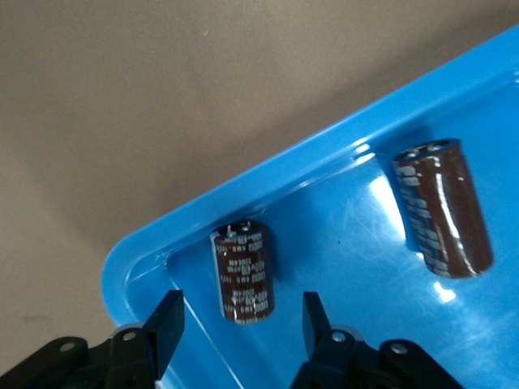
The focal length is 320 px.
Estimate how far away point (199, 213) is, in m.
0.14
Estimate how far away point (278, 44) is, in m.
0.15
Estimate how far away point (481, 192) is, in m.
0.16
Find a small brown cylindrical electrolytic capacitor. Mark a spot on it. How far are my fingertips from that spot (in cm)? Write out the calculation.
Where the fingertips would meet: at (242, 316), depth ≈ 16.4 cm
Small brown cylindrical electrolytic capacitor: at (242, 276), depth ≈ 15.2 cm
Ahead = object depth − fingertip depth = 15.2 − 16.4 = -1.2 cm
Right of the fingertips ≈ 0.1 cm
Down from the fingertips ≈ -2.4 cm
Distance = √(ahead² + right² + down²) = √((-1.2)² + 0.1² + (-2.4)²) = 2.7 cm
